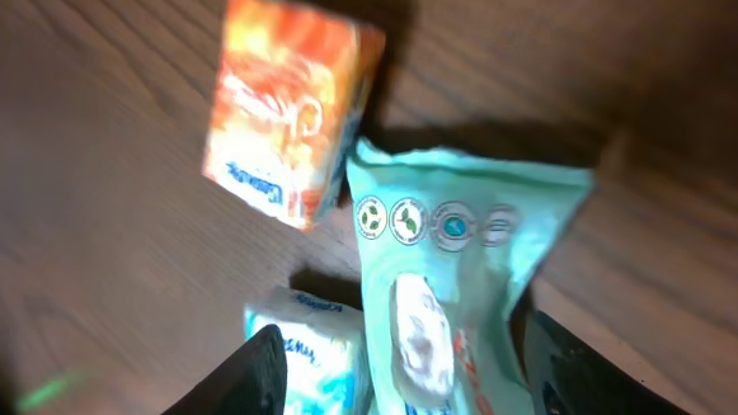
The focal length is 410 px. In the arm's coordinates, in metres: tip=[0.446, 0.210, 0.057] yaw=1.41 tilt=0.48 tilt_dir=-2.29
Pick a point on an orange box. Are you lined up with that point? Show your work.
Orange box: at (300, 52)
Spot straight below the gripper: (438, 299)
Error right in the picture ≈ -0.048 m
Error up in the picture ≈ 0.074 m
Picture right, in the arm's axes = (cos(yaw), sin(yaw)) = (cos(1.41), sin(1.41)) = (0.160, 0.987)
Picture up, in the arm's axes = (-sin(yaw), cos(yaw)) = (-0.987, 0.160)
Move = error right * picture right + error up * picture up = -0.048 * (0.160, 0.987) + 0.074 * (-0.987, 0.160) = (-0.081, -0.036) m
Target = tip + move = (0.446, 0.210) + (-0.081, -0.036) = (0.365, 0.174) m
Distance to move = sqrt((-0.081)^2 + (-0.036)^2) = 0.089 m
Lined up (within 0.02 m)? 0.089 >= 0.02, so no
